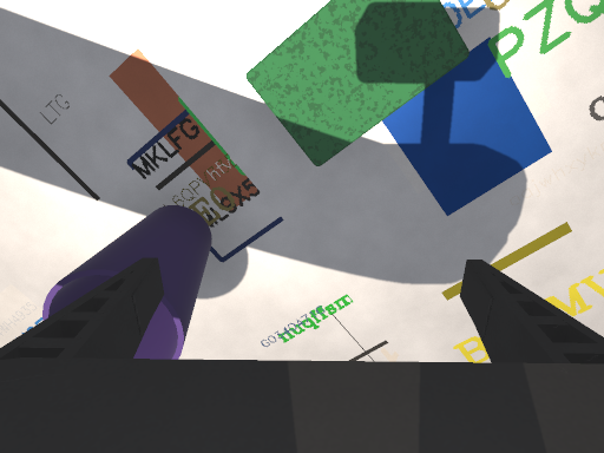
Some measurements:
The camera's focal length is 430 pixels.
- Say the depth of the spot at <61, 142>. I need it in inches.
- 11.2 in
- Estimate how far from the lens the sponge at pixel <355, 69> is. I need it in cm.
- 22.8 cm
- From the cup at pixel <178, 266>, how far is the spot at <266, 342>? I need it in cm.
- 14.2 cm
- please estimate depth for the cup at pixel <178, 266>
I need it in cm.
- 23.3 cm
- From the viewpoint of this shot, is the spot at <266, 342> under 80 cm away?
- yes
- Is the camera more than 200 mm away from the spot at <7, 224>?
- yes
